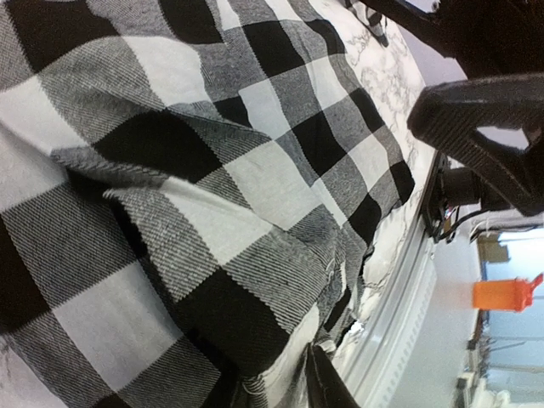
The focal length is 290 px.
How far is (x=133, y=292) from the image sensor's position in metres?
0.097

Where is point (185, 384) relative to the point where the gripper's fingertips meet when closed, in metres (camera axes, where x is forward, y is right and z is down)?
(0.007, -0.039, 0.019)

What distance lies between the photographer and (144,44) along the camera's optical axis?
90 mm

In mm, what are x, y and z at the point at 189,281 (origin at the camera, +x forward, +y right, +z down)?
(71, -23, 19)

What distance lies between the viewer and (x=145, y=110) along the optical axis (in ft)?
0.304

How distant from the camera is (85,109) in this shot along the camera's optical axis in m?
0.084

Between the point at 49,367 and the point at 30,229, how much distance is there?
5.0 centimetres

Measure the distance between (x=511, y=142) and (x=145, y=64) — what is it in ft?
2.157

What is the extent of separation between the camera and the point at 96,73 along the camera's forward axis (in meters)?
0.079

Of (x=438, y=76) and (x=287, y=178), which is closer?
(x=287, y=178)

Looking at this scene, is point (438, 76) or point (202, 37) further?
point (438, 76)

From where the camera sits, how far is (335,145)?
210 mm

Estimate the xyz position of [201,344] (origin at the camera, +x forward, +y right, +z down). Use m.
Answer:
(0.110, -0.032, 0.058)

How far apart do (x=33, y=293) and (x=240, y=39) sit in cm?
17.0

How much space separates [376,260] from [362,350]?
0.083 metres

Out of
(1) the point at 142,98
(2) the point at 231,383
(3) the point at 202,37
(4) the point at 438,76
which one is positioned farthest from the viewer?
(4) the point at 438,76

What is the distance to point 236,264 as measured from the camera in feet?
0.265

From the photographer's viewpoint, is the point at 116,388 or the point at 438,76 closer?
the point at 116,388

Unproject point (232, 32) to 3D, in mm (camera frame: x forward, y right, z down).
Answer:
(151, -27, -108)

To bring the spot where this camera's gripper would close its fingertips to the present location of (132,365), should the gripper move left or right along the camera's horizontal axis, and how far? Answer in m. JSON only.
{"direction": "left", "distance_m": 0.056}

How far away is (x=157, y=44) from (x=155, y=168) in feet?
0.170

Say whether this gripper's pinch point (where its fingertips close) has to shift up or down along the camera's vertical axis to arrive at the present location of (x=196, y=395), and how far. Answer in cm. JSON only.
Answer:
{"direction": "down", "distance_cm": 2.6}

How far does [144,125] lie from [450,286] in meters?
0.516

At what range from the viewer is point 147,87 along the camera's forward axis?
8.9cm

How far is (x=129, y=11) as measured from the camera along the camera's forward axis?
0.094 metres

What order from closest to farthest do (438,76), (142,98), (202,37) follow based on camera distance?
(142,98) → (202,37) → (438,76)

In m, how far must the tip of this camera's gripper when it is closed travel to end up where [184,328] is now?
0.043
